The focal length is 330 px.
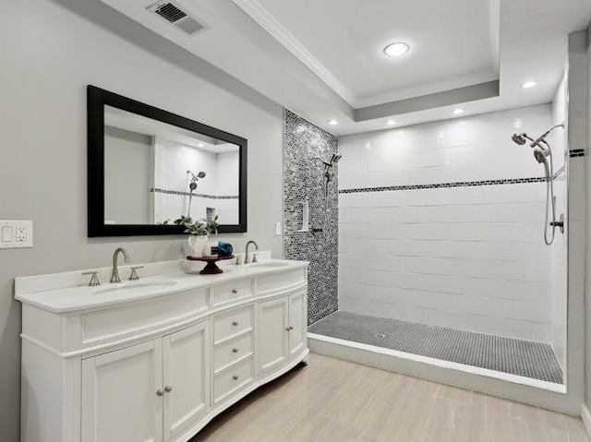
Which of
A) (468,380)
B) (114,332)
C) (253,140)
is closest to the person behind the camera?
(114,332)

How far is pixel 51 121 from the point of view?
1.54m

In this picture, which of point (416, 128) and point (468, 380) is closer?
point (468, 380)

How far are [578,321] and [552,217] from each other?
1.02 metres

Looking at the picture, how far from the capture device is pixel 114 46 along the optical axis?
1792 mm

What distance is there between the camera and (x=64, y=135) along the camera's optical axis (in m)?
1.59

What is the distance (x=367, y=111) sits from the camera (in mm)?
3514

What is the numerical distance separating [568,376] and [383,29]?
8.37ft

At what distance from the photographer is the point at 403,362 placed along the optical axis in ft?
8.39

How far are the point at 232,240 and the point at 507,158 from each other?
8.81 feet

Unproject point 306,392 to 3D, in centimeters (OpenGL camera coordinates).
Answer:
(7, -119, -229)

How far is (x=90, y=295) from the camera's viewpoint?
4.66ft

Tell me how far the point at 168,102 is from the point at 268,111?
3.51 feet

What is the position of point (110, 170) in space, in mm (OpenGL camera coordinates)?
(-1001, 275, -1781)

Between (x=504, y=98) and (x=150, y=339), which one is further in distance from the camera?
(x=504, y=98)

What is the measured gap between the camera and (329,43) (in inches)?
97.4

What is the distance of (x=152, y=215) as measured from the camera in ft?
6.59

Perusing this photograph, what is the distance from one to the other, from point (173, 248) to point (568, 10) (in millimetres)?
2601

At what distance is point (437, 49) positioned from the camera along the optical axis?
254 centimetres

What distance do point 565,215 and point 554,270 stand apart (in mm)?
1003

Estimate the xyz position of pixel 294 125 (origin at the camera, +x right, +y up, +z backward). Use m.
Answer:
(-0.01, 0.95, -3.29)

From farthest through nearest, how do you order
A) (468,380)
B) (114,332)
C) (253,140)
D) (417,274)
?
(417,274) > (253,140) > (468,380) > (114,332)

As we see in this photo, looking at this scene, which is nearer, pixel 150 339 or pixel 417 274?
pixel 150 339
